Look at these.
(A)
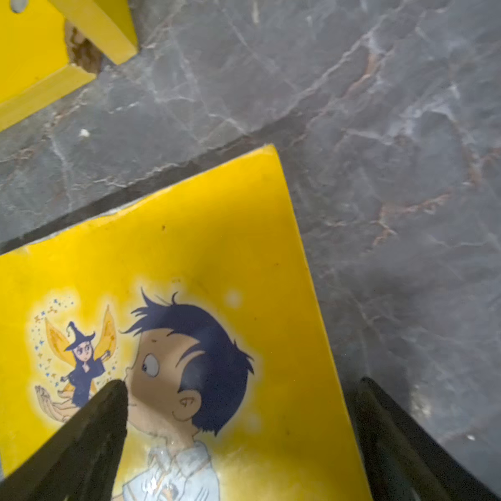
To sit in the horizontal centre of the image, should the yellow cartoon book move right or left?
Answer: Right.
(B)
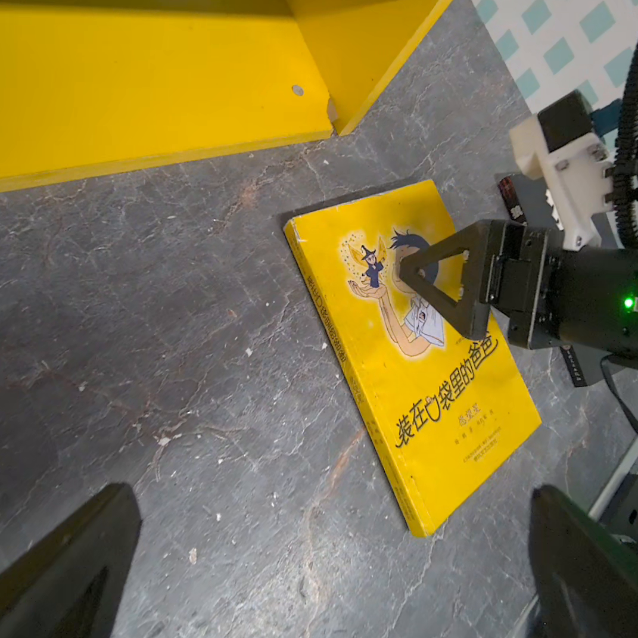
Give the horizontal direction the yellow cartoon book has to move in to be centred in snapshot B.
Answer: Left.
